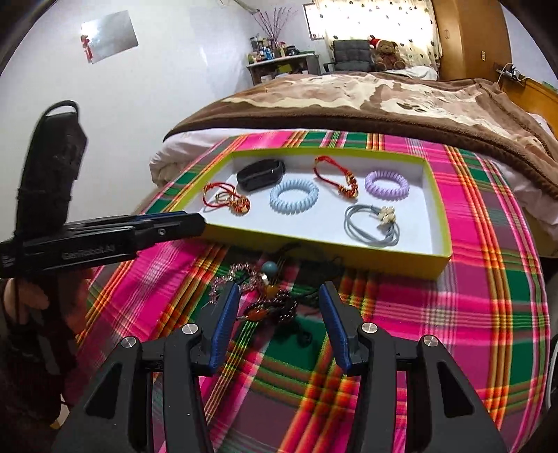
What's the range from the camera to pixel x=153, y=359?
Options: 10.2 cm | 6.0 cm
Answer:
6.0 cm
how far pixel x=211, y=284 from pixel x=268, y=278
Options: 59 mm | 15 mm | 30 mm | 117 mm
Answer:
59 mm
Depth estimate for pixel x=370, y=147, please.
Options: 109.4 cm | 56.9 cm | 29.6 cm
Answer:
29.6 cm
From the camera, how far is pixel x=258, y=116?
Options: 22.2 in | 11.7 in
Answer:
22.2 in
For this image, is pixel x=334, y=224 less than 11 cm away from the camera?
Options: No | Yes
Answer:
No
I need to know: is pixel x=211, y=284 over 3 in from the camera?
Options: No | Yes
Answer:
Yes
